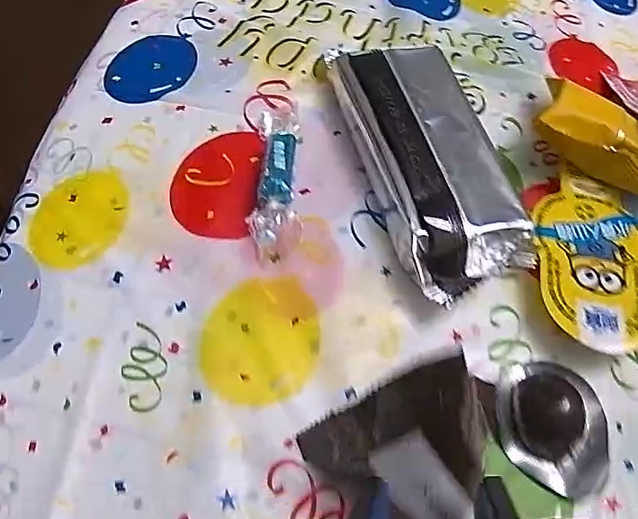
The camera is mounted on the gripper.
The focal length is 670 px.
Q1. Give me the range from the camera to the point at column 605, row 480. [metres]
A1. 0.200 metres

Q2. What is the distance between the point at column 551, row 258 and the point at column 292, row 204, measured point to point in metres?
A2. 0.096 metres

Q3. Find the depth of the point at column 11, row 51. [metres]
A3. 1.328 metres

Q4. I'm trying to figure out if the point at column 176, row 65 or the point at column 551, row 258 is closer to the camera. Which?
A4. The point at column 551, row 258

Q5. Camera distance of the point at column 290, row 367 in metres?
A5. 0.214 metres

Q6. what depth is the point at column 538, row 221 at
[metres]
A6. 0.244 metres

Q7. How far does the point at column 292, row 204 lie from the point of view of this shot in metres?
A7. 0.247 metres

